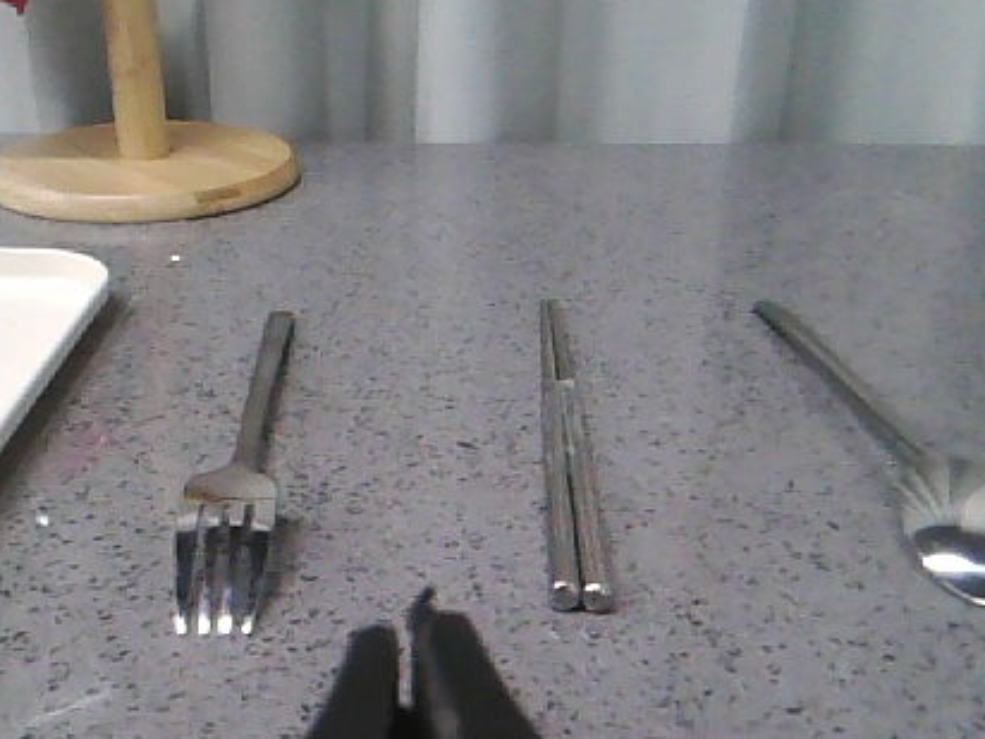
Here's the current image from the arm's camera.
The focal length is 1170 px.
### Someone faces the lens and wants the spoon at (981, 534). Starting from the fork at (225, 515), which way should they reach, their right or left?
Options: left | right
left

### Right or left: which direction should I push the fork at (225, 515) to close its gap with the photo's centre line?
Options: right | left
right

